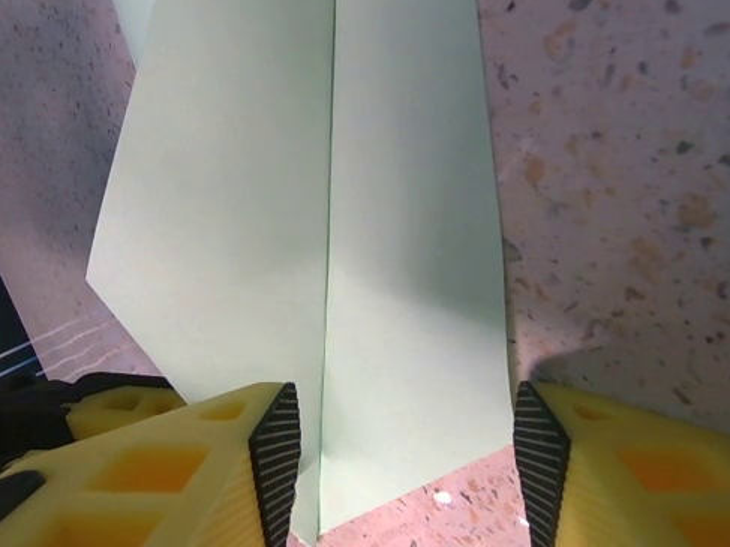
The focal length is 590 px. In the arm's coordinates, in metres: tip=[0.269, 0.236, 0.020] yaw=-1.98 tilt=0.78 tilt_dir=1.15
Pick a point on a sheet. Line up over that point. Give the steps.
Sheet: at (336, 203)
Spot straight below the gripper: (463, 366)
Gap right in the image ≈ -0.032 m
Gap up in the image ≈ 0.021 m
Image right, in the arm's axes = (cos(yaw), sin(yaw)) = (cos(-1.98), sin(-1.98)) = (-0.398, -0.917)
Image up, in the arm's axes = (-sin(yaw), cos(yaw)) = (0.917, -0.398)
Move = gap right × image right + gap up × image up = -0.032 × (-0.398, -0.917) + 0.021 × (0.917, -0.398) = (0.032, 0.021) m
New position = tip + move = (0.269, 0.236) + (0.032, 0.021) = (0.301, 0.257) m
Distance to move = √(0.032² + 0.021²) = 0.038 m
Lined up before moving (within 0.02 m)? 0.038 ≥ 0.02, so no
